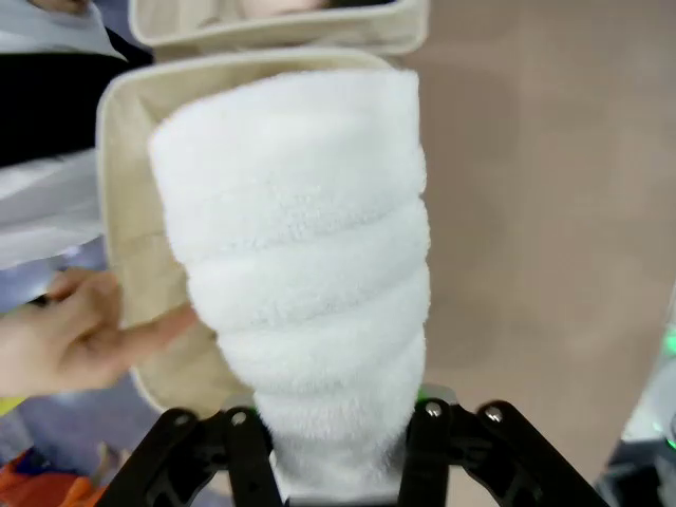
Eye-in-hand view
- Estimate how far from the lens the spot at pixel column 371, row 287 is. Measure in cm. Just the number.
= 9
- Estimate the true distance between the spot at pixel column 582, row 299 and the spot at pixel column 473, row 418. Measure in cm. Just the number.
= 31
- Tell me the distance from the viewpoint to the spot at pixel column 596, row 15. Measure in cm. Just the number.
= 25
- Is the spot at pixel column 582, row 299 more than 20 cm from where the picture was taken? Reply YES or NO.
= YES
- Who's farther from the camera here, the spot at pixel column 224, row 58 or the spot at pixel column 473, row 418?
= spot at pixel column 224, row 58
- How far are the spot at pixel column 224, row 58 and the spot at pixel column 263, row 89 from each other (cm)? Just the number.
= 17
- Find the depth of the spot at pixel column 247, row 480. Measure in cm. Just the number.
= 8
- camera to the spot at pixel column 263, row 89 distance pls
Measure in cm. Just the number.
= 8
